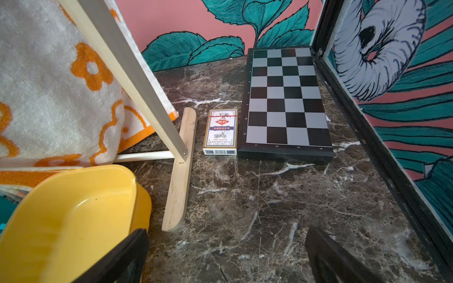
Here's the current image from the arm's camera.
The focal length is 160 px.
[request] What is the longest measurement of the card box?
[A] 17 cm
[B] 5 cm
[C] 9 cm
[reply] [C] 9 cm
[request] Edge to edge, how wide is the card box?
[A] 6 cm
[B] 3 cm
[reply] [A] 6 cm
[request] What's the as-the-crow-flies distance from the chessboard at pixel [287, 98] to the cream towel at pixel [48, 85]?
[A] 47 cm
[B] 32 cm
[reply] [B] 32 cm
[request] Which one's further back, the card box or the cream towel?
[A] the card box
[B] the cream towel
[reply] [A] the card box
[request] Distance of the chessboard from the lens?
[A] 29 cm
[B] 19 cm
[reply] [A] 29 cm
